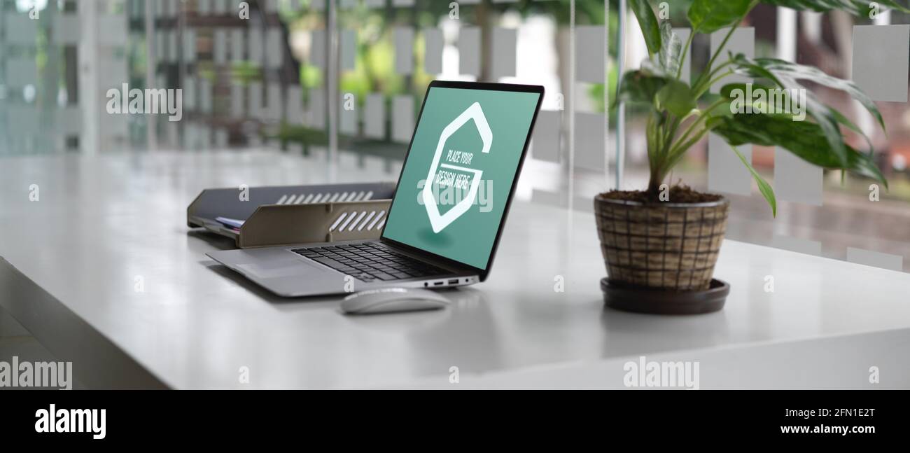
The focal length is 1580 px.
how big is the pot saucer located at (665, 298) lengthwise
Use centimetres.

My estimate is 12.2 cm.

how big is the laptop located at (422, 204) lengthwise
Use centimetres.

My estimate is 36.5 cm.

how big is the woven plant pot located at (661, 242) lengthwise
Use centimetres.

My estimate is 11.8 cm.

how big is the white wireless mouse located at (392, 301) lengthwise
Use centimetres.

My estimate is 10.5 cm.

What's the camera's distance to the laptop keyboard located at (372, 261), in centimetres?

That's 177.2 cm.

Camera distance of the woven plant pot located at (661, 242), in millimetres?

The woven plant pot located at (661, 242) sits about 1541 mm away.

